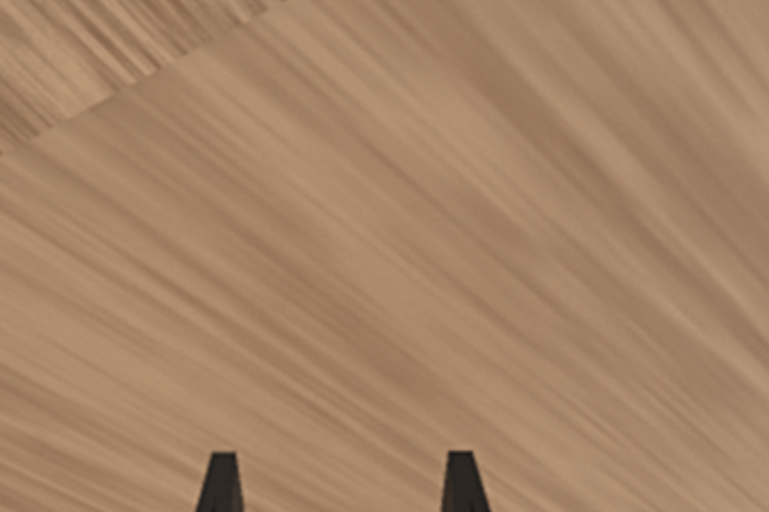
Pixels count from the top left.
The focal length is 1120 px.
Prompt: Should the hand be moved left or right to match up with the surface at 690,169?
Response: Right

Prompt: In gripper-forward terms, how far away is the surface at 690,169 from the tips? Roughly is fine.
Response: ~0.07 m

